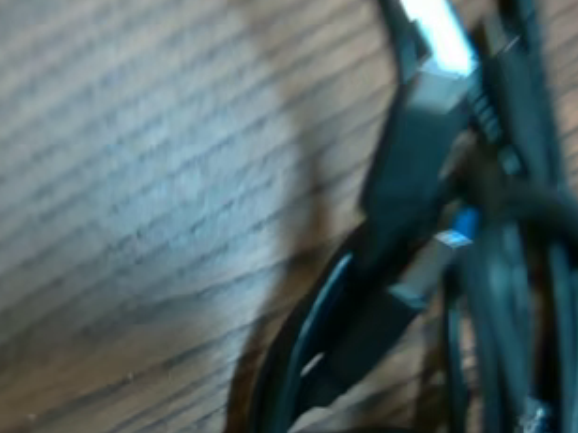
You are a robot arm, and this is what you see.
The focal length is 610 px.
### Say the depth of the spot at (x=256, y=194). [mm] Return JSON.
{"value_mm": 155}

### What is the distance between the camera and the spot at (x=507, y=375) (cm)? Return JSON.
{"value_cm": 15.1}

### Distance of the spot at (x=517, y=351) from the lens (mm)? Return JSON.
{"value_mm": 153}

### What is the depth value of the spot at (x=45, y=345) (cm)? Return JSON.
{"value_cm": 13.7}

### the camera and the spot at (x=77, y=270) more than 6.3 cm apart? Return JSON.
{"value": true}

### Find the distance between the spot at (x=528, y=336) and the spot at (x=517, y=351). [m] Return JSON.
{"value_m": 0.010}

